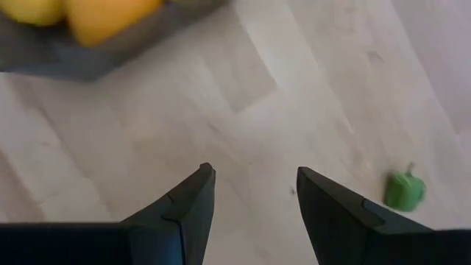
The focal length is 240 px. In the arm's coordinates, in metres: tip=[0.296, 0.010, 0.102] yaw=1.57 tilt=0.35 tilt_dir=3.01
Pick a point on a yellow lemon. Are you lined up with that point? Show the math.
Yellow lemon: at (37, 12)
Spot straight below the gripper: (243, 151)
Error right in the image ≈ -0.150 m
Error up in the image ≈ 0.104 m
Image right, in the arm's axes = (cos(yaw), sin(yaw)) = (cos(1.57), sin(1.57)) = (0.001, 1.000)
Image up, in the arm's axes = (-sin(yaw), cos(yaw)) = (-1.000, 0.001)
Move = error right · image right + error up · image up = -0.150 · (0.001, 1.000) + 0.104 · (-1.000, 0.001) = (-0.104, -0.150) m
Target = tip + move = (0.296, 0.010) + (-0.104, -0.150) = (0.192, -0.140) m
Distance to move = √((-0.104)² + (-0.150)²) = 0.183 m
Lined up (within 0.02 m)? 0.183 ≥ 0.02, so no
